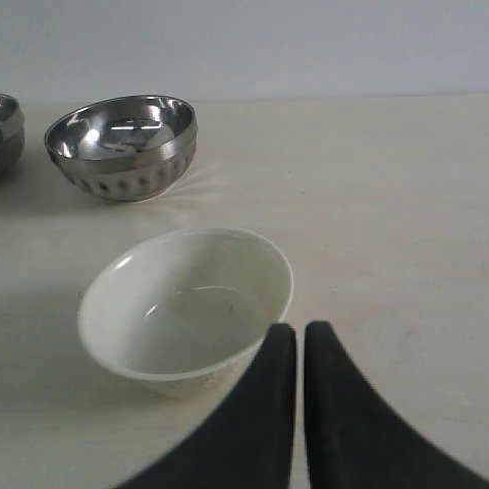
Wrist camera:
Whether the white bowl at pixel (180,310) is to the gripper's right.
No.

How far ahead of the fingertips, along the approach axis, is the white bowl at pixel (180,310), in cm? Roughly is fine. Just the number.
21

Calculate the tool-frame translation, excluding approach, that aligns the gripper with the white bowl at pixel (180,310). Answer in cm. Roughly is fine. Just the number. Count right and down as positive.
(-8, 11)

